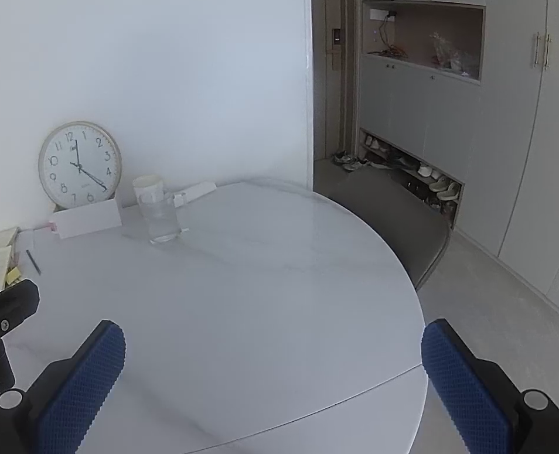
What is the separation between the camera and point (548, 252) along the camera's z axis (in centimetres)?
149.3

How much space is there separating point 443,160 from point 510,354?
1.283 m

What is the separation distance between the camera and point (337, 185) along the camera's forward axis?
106.2cm

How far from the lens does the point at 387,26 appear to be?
248.7 centimetres

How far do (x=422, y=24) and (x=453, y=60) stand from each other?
421mm

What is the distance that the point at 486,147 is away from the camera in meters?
1.759

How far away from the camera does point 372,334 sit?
2.004ft

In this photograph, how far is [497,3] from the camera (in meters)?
1.350

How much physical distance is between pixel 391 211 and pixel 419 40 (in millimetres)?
2011

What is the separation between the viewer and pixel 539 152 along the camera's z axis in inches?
56.10

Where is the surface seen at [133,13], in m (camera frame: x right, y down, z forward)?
(-0.387, -0.570, 0.787)

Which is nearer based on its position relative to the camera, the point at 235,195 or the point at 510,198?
the point at 235,195

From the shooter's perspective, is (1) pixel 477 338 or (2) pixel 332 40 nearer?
(1) pixel 477 338

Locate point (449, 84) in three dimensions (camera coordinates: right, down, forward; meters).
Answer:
(1.033, -0.858, 1.890)

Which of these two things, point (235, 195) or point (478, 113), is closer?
point (235, 195)

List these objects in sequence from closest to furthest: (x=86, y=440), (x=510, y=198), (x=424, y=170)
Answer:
(x=86, y=440) < (x=510, y=198) < (x=424, y=170)

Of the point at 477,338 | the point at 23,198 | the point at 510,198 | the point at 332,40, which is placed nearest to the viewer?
the point at 23,198

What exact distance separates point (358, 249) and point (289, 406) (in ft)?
1.418

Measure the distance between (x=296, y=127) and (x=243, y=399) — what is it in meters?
0.884

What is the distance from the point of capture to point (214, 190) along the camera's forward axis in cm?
110.6

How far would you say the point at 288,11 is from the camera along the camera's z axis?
0.956 metres

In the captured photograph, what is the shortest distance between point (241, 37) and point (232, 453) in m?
1.003

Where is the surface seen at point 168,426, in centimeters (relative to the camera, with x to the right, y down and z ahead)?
(-16.4, 29.9, 46.4)
